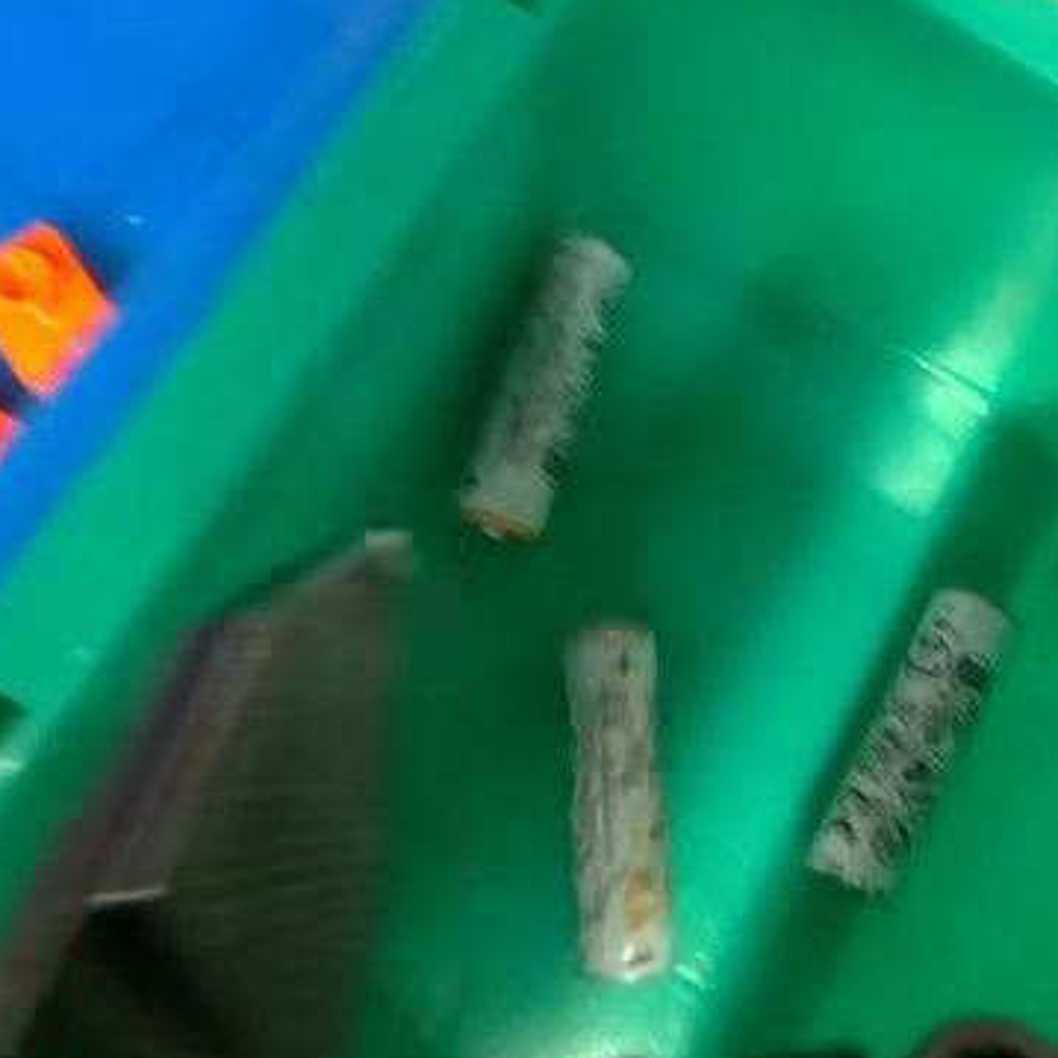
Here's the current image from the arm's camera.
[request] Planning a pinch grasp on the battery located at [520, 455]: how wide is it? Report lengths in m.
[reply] 0.012 m
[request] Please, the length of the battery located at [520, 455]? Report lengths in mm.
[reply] 51 mm
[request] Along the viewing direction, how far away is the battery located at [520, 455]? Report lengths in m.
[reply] 0.183 m
